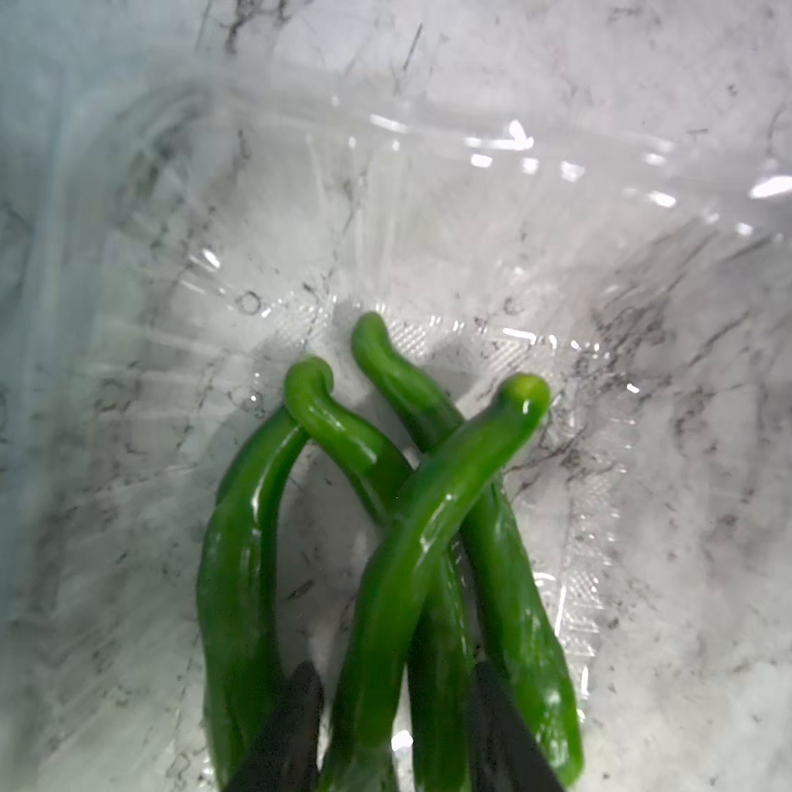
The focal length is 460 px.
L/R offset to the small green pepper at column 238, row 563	Left by 3.1 cm
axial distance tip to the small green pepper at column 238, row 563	1.5 cm
